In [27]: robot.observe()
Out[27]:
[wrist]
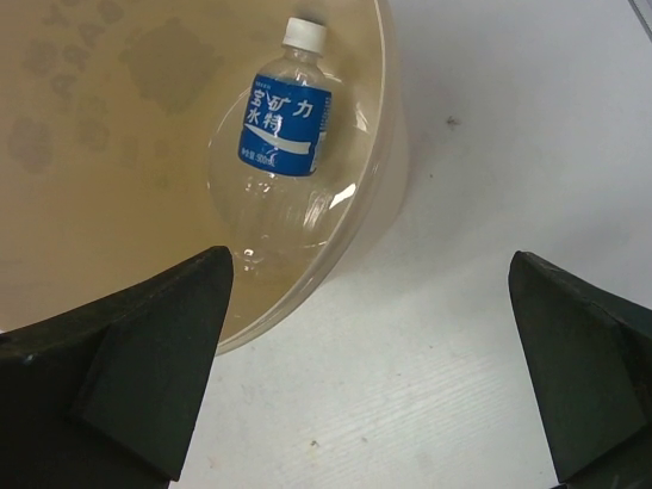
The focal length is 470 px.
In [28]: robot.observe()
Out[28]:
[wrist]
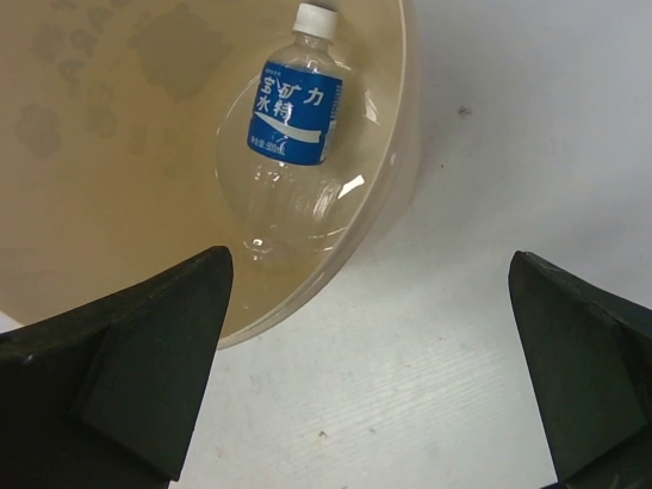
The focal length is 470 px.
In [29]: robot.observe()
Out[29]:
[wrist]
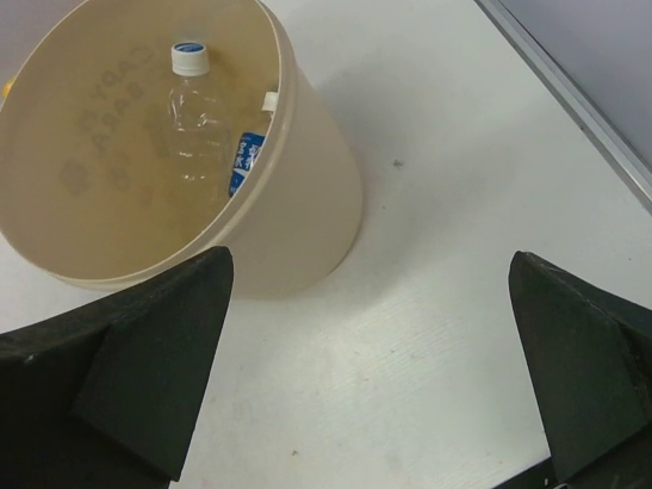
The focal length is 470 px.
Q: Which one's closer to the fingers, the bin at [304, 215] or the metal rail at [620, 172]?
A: the bin
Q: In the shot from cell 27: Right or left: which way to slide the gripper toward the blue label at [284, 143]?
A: left
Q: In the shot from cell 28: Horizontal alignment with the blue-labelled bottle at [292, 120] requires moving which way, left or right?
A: left
